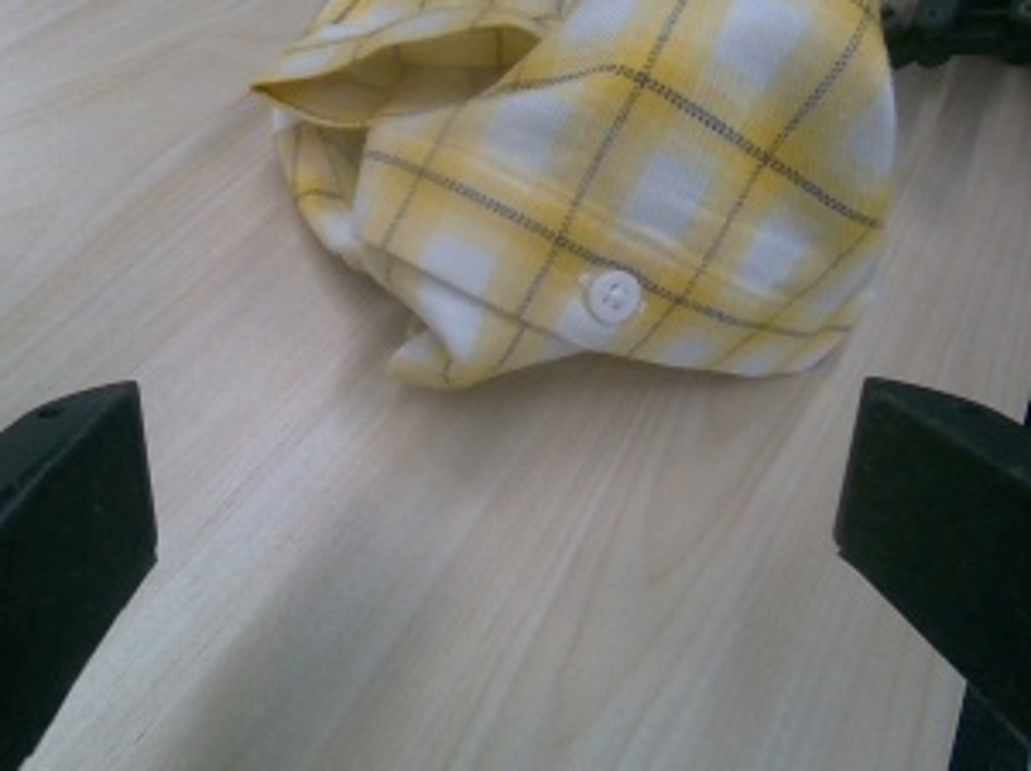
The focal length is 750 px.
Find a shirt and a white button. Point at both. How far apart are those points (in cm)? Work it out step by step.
Shirt: at (618, 155), depth ~ 13.0 cm
White button: at (611, 296), depth ~ 14.1 cm
Difference in the image plane ~ 2.4 cm
Depth difference = 14.1 - 13.0 = 1.1 cm
Distance = sqrt(difference in the image plane**2 + depth difference**2) = sqrt(2.4**2 + 1.1**2) = 2.6 cm
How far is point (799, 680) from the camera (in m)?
0.158
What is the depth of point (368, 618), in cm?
14.9
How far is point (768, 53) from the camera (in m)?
0.125
